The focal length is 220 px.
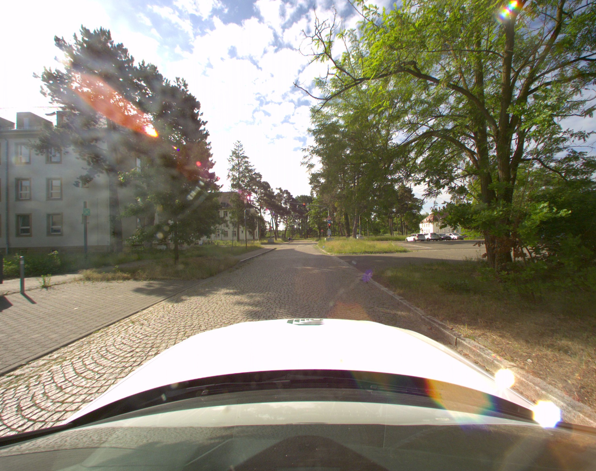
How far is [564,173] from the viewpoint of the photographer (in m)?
6.77

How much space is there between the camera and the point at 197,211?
12.5m

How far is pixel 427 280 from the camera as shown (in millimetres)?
5876

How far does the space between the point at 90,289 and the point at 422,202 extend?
12200 mm

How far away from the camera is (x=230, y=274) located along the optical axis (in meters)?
9.73

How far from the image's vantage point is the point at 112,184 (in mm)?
18733

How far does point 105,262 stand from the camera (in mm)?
12835

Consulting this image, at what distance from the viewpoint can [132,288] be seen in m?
7.35

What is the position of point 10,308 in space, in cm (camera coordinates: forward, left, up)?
(539, 705, -178)

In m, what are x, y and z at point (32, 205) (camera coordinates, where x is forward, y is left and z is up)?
(21.65, 26.19, 2.71)

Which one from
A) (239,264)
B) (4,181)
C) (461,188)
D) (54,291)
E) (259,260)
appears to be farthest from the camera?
(4,181)

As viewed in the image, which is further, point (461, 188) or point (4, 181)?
point (4, 181)

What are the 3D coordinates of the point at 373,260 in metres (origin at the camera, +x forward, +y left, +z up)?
(13.07, -4.21, -1.52)

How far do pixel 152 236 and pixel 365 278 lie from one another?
10058 mm

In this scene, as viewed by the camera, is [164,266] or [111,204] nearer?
[164,266]

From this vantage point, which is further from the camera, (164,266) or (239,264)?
(239,264)

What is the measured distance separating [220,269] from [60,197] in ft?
80.8

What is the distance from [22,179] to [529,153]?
3592 centimetres

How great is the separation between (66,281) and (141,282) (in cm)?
267

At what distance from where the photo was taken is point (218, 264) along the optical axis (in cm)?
1085

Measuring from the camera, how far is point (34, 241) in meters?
21.7

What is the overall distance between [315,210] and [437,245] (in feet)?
149

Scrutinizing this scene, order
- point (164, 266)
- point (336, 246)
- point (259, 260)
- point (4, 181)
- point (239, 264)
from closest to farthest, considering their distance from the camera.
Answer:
1. point (164, 266)
2. point (239, 264)
3. point (259, 260)
4. point (336, 246)
5. point (4, 181)
